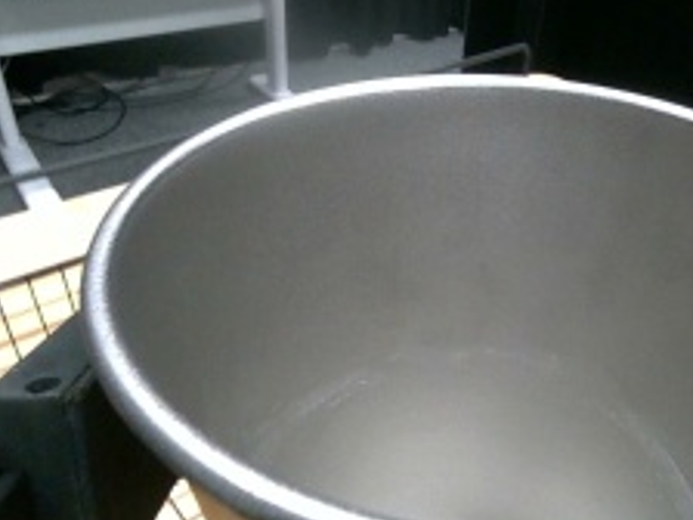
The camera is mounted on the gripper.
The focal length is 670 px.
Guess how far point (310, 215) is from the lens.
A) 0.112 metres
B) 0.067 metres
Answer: A
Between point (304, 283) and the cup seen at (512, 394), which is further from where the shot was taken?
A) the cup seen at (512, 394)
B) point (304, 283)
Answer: A
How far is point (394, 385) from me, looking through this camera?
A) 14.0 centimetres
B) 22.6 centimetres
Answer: A
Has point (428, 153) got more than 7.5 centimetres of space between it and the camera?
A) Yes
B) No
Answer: A
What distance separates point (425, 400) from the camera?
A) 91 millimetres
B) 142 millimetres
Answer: B
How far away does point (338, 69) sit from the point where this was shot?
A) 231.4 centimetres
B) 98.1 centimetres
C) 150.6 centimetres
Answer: A
